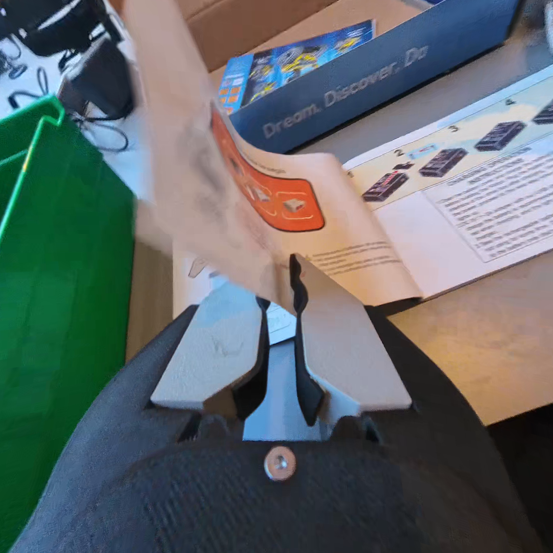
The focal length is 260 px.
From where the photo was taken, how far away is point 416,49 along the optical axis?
213mm

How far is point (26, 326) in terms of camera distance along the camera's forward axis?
14.4cm

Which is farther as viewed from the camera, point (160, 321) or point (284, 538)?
point (160, 321)

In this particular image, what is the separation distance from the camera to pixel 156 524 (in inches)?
1.67

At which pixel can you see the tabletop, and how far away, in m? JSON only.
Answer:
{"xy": [478, 323], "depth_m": 0.149}

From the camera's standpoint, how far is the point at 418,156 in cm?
20.7

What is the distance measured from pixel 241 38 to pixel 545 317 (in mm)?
439

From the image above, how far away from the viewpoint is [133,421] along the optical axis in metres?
0.061

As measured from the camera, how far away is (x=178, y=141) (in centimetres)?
6.9

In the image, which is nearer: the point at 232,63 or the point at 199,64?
the point at 199,64

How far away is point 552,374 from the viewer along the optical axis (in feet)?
0.424

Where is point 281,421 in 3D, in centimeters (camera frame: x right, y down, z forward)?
(0.4, 8.8, 15.8)

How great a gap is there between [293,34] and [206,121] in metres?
0.373

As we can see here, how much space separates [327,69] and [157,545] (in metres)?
0.265

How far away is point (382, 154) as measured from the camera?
21.9 cm

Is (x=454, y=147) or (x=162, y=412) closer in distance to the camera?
(x=162, y=412)

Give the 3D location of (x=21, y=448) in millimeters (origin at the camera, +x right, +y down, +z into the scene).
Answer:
(-120, 81, 126)

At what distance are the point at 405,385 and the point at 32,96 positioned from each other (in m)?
0.665
